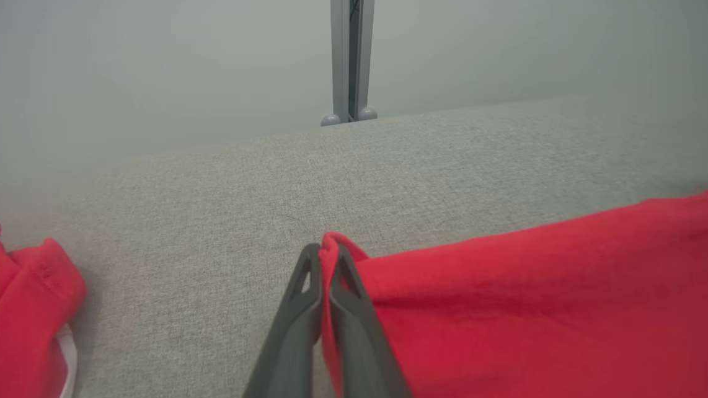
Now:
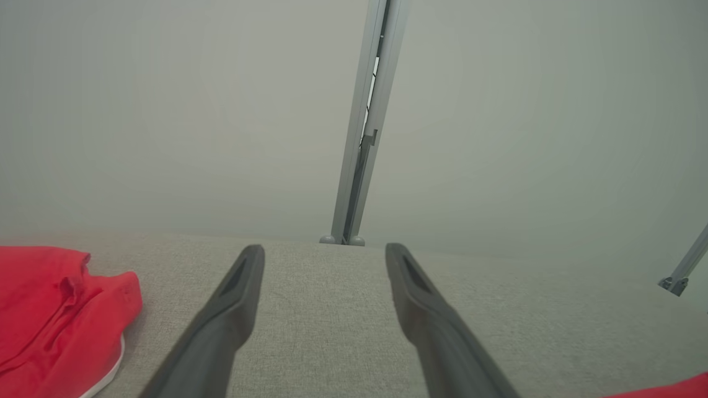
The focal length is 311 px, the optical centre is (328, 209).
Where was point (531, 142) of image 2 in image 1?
out of view
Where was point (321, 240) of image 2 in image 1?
[323, 122]
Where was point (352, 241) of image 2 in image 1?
[361, 116]
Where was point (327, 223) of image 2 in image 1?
[326, 101]
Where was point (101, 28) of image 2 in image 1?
out of view
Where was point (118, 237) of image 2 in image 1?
[54, 181]
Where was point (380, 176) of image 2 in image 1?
[385, 18]
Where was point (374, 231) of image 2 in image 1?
[383, 98]
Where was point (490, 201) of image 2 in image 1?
[530, 27]
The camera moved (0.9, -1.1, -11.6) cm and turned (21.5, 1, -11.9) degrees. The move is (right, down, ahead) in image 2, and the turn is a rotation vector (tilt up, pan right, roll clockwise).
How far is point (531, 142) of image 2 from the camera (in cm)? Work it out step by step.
Same point in image 1: out of view, so can't triangulate
Estimated depth ≈ 70.1 cm
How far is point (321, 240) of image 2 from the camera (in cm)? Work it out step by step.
Same point in image 1: (323, 122)
Lens distortion: small
Without the rotation = (323, 122) rotated by (-21.5, -1, 11.9) degrees = (323, 240)
Shift in x = 323 - 321 = 2 px, too small to triangulate
Estimated depth ≈ 75.1 cm
